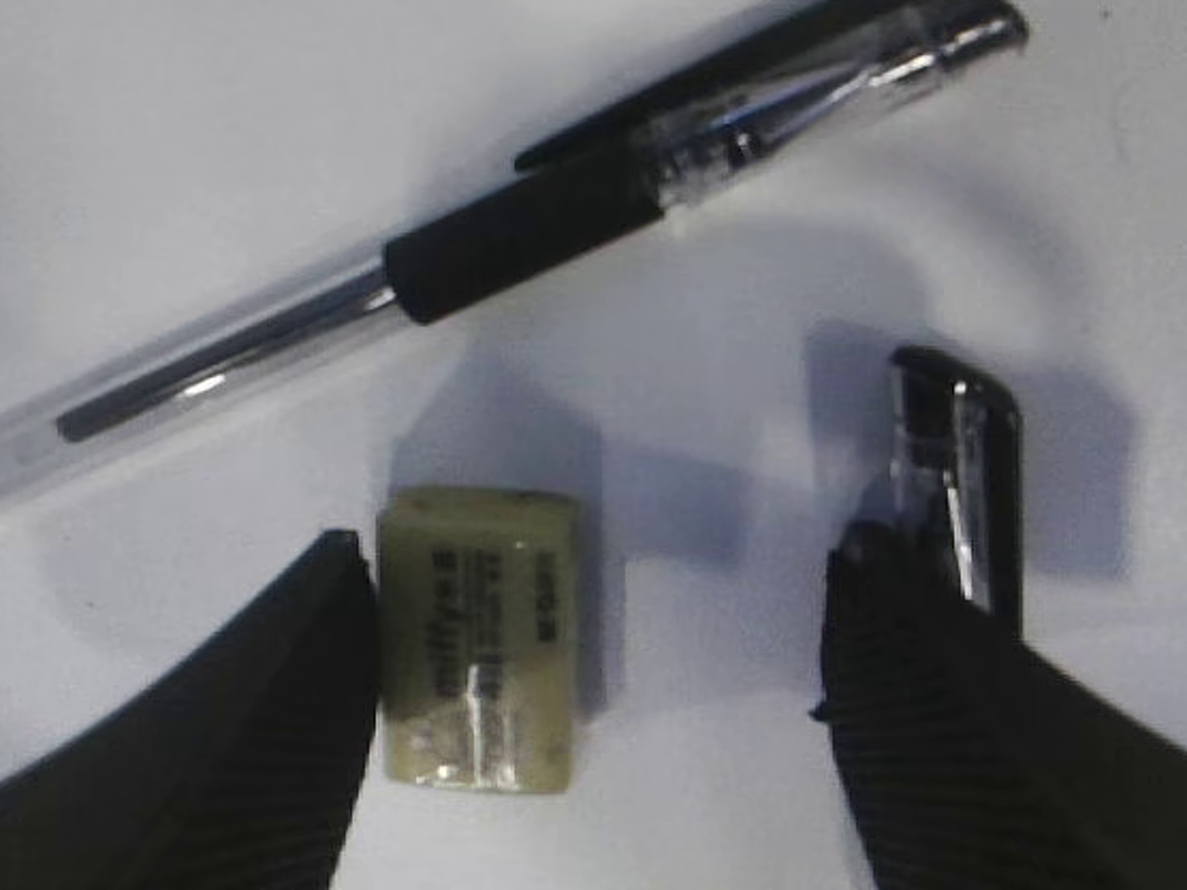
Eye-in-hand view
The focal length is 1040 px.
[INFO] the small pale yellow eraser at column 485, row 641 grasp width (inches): 0.9
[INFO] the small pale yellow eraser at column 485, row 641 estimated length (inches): 1.3
